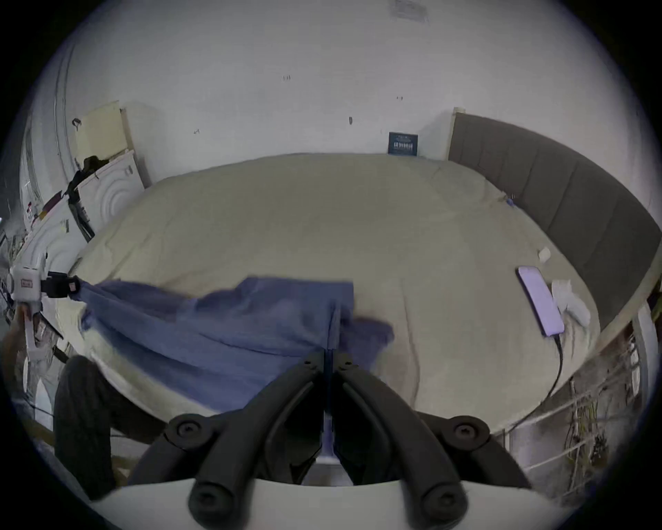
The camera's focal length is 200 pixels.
### What's the additional depth of the point at column 358, row 128 compared with the point at column 494, row 195? Roughly is fine.
Around 18 inches, I think.

### Determine whether the point at column 349, row 236 is positioned at a distance of less than 24 inches from the camera.
yes

### Estimate the camera's range to the point at column 478, row 322. Roughly is fine.
About 9 inches from the camera.

### What's the distance to the point at column 392, row 168 from the camera position? Roughly is fine.
Depth: 27 inches.

### The point at column 420, row 186 is how far from the camera? Roughly is fine.
It's roughly 21 inches from the lens.

### The point at column 494, row 297 closer than 20 inches to the lens?
yes

### Length of the straight line joining the point at column 494, row 297 and the point at column 349, row 236? Roughly is fine.
Straight line: 11 inches.

### How far off is the point at column 392, row 168 from the point at column 494, row 195? Roughly is fine.
Approximately 16 inches.

